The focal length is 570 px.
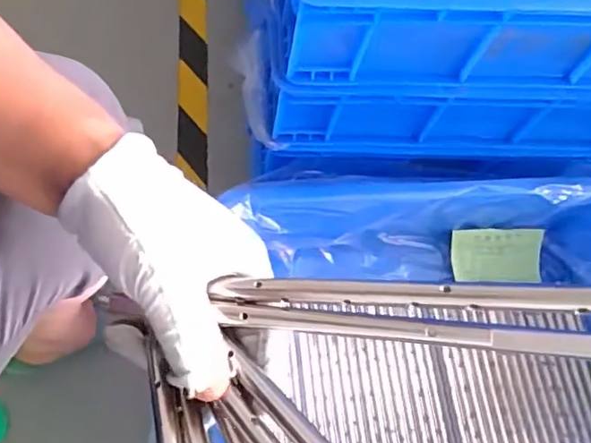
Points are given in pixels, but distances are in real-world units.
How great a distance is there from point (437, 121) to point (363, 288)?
0.384 meters

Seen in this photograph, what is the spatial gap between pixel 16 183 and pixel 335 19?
0.821 ft

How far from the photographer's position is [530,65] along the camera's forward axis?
48.1 centimetres

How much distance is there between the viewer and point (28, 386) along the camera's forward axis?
645mm

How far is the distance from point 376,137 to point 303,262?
0.164 metres

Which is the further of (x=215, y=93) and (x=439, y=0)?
(x=215, y=93)

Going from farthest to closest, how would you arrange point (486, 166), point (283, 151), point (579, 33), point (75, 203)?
point (486, 166)
point (283, 151)
point (579, 33)
point (75, 203)

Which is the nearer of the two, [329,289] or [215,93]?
[329,289]

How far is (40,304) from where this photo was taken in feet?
1.203

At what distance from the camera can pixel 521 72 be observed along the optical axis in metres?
0.488

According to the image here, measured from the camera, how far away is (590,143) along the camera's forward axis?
0.613 meters

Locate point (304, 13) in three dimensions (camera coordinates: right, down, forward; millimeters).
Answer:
(6, -148, 401)

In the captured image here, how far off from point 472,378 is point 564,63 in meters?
0.317

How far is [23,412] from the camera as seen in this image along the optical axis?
0.636m

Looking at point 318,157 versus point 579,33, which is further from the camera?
point 318,157

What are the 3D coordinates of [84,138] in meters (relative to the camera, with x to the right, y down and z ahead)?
(-0.092, -0.036, 0.235)

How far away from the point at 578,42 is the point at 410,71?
0.121 meters

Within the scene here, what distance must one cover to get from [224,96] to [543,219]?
17.73 inches

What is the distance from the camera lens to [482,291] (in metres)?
0.207

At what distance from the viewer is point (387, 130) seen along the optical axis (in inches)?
22.65

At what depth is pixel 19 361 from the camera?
0.646 metres

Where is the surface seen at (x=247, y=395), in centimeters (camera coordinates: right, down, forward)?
(-1.9, 6.6, 22.0)

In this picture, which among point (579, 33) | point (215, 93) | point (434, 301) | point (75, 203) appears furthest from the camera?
point (215, 93)
